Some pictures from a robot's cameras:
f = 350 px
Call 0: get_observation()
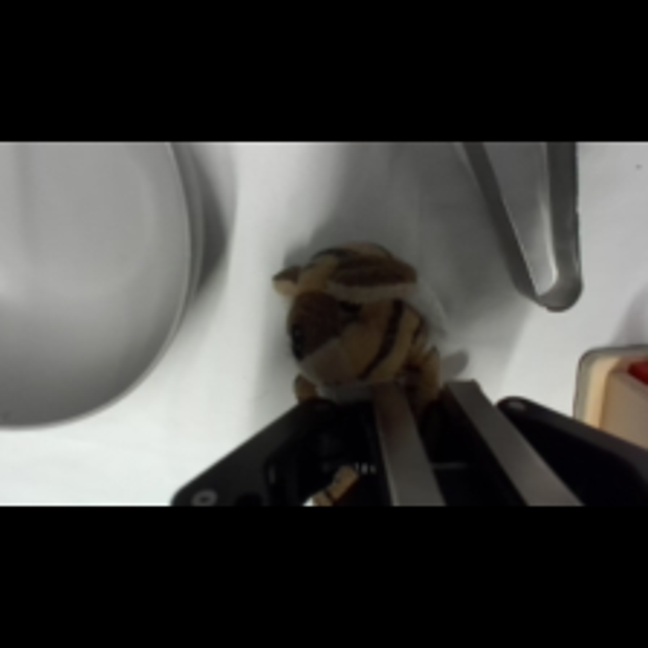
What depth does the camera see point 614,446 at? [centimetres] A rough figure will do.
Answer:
roughly 9 centimetres
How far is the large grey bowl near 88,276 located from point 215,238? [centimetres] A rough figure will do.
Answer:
roughly 7 centimetres
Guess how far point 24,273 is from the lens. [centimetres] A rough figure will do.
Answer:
roughly 18 centimetres
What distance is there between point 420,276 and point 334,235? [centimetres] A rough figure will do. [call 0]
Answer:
roughly 5 centimetres
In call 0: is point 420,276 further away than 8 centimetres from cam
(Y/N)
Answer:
Y
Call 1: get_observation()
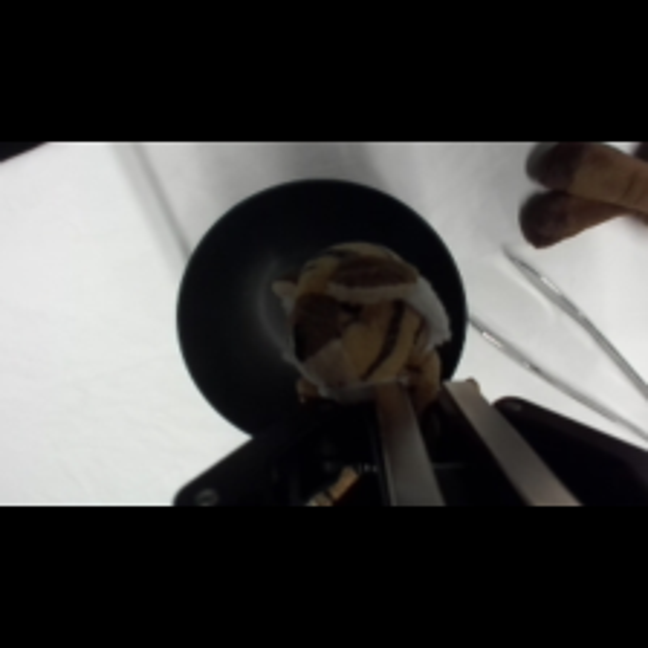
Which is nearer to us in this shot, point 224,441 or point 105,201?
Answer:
point 105,201
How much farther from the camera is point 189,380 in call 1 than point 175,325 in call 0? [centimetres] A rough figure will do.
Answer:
16 centimetres
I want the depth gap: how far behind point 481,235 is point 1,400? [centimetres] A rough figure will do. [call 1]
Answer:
roughly 5 centimetres
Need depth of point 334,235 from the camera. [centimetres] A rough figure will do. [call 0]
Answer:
roughly 18 centimetres
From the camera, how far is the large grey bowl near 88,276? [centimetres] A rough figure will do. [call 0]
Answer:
roughly 18 centimetres
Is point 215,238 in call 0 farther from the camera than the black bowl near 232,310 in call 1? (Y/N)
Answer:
N
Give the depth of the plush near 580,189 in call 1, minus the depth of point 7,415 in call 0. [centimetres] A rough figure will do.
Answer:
6 centimetres
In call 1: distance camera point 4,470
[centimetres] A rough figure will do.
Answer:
roughly 33 centimetres
